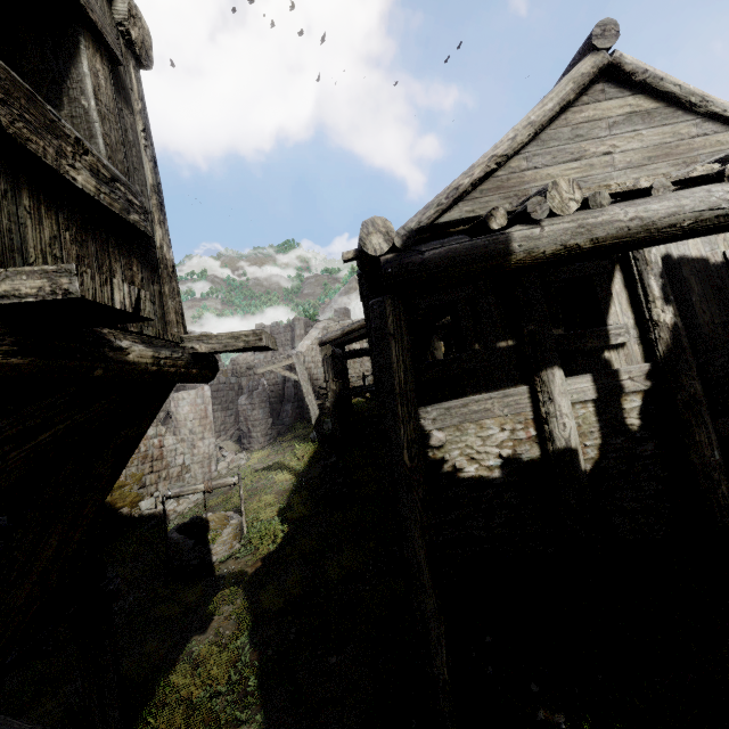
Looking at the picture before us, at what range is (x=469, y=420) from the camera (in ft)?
20.0

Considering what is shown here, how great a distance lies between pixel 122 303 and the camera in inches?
56.1

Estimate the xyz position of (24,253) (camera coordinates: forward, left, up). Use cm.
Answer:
(156, 146, 48)

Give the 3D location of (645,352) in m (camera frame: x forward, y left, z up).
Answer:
(6.17, -4.75, 0.20)

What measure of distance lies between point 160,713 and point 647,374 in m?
9.25

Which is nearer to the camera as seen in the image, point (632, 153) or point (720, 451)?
point (720, 451)

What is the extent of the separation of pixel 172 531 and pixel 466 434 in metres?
8.89

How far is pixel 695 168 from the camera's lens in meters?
4.35

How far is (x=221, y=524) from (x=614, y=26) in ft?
47.9

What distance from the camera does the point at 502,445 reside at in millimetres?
6078

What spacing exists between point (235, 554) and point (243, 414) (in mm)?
12451

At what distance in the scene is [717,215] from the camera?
4078mm

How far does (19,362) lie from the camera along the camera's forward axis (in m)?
1.33

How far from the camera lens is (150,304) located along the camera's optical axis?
5.39 feet

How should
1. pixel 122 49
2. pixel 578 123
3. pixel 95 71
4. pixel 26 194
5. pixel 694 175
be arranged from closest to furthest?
pixel 26 194
pixel 95 71
pixel 122 49
pixel 694 175
pixel 578 123

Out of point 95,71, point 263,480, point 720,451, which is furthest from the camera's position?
point 263,480

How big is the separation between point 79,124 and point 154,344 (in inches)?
54.1

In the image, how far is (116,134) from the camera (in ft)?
7.78

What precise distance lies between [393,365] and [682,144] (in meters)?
6.97

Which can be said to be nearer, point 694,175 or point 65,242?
point 65,242

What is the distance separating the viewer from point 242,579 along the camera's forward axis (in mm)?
8562

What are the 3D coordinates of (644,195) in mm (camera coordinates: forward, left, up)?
(4441, -3407, 2061)

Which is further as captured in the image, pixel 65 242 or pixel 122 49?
pixel 122 49
